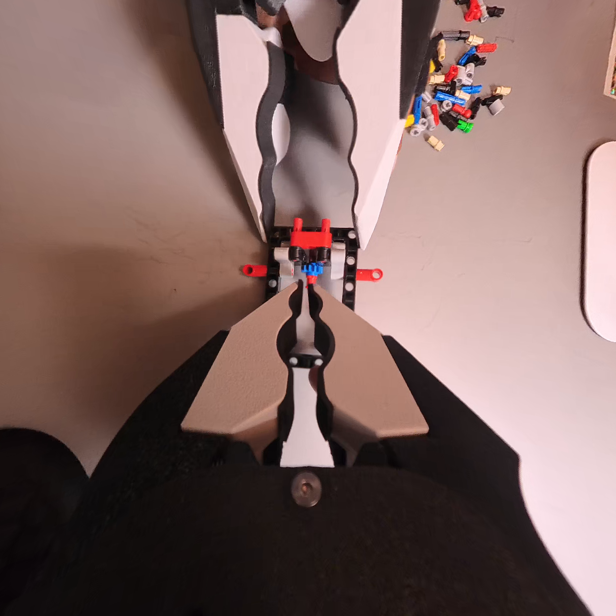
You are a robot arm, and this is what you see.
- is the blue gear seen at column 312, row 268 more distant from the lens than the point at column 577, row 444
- No
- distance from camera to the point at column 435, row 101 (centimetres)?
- 20.0 centimetres
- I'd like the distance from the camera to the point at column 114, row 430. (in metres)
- 0.156 metres
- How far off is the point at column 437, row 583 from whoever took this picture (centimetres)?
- 3.9 centimetres
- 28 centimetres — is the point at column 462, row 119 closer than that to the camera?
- Yes
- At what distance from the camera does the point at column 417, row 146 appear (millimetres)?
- 196 millimetres
